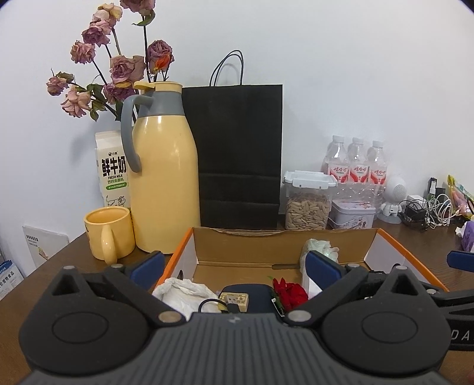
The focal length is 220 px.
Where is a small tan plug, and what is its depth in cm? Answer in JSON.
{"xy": [234, 300], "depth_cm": 22.3}
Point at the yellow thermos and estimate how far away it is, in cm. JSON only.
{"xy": [163, 178], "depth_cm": 36.1}
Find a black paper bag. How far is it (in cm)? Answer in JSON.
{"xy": [240, 154], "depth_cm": 48.0}
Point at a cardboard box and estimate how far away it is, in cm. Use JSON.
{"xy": [207, 237], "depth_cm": 34.8}
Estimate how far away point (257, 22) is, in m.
0.47
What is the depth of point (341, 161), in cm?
53.9
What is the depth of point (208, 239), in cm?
35.0
